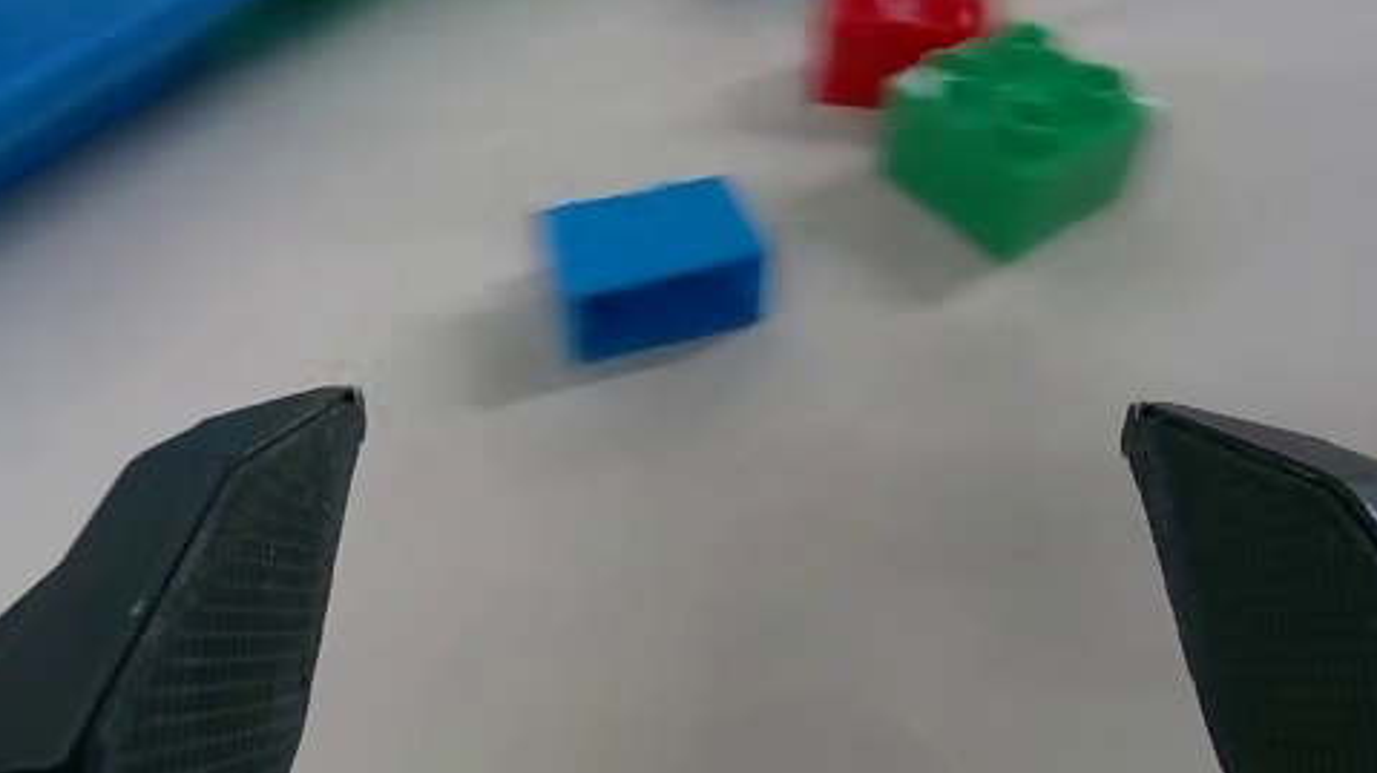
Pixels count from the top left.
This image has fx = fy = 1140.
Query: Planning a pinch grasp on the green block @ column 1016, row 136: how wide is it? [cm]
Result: 4.2cm.
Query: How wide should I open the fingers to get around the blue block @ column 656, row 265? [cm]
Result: 3.3cm.
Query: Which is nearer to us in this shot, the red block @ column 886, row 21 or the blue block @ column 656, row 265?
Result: The blue block.
